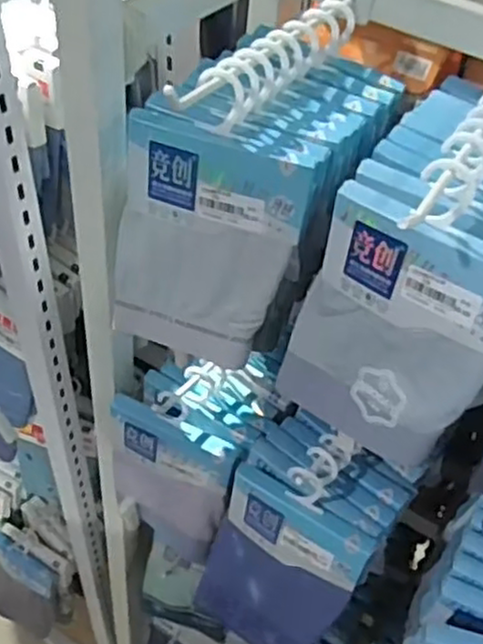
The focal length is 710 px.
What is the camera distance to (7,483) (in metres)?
1.204

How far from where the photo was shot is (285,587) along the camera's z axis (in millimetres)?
620

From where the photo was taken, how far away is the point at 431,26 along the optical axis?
1.735 feet

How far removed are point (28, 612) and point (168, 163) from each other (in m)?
0.987

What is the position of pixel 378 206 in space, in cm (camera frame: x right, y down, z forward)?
(7.7, -6.5, 39.9)

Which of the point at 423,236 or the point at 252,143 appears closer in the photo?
the point at 423,236

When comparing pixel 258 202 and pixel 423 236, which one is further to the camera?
pixel 258 202

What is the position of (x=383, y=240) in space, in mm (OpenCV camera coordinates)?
(82, -47, 409)

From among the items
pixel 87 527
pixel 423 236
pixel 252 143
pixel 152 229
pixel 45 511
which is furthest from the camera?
pixel 45 511

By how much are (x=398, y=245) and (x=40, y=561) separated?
35.86 inches

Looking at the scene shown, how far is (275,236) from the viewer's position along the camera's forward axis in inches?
18.07

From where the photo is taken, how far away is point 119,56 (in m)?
0.453

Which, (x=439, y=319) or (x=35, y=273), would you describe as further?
(x=35, y=273)

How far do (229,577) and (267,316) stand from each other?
268mm

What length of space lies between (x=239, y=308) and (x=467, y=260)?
169 millimetres

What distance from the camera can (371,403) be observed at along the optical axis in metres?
0.469

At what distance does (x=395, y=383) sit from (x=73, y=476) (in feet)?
1.761

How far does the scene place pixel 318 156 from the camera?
434mm

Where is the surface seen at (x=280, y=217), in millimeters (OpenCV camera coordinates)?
(25, -66, 449)

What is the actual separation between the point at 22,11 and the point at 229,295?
317 millimetres

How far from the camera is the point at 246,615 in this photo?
2.098 feet

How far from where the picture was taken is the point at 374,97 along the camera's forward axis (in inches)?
20.02

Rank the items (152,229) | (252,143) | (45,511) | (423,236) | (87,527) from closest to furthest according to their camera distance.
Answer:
(423,236)
(252,143)
(152,229)
(87,527)
(45,511)
